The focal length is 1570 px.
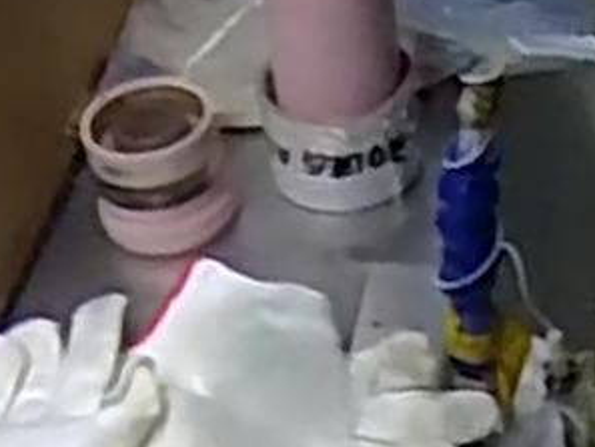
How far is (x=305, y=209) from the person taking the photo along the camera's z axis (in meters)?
0.84

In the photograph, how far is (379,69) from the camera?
2.616ft

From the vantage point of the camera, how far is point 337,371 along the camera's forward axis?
2.362ft

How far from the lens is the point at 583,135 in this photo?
106.3cm

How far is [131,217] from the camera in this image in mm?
824

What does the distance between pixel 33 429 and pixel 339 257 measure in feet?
0.70

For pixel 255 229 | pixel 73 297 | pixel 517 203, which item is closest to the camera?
pixel 73 297

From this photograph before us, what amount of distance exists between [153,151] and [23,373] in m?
0.12

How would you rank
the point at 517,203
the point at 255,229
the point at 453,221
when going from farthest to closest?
the point at 517,203 → the point at 255,229 → the point at 453,221

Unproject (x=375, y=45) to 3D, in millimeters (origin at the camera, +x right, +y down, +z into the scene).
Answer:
(39, -90, 791)

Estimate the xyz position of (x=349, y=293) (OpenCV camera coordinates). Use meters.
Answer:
(0.028, 0.037, 0.848)

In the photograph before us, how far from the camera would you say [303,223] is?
0.84m

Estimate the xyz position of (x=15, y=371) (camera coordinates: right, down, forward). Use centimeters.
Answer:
(-12.9, 6.8, 75.9)

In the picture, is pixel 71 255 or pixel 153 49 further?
pixel 153 49

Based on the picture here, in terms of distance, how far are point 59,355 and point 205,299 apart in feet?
0.24

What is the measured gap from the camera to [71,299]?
0.80m

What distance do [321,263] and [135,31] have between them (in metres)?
0.20

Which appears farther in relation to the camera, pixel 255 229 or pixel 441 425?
pixel 255 229

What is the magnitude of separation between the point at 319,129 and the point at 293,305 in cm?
11.1

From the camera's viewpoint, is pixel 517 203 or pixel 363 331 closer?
pixel 363 331

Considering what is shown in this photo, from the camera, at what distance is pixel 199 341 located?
2.433 ft

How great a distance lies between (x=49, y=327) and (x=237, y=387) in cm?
10.3

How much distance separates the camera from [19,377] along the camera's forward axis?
75.5 cm
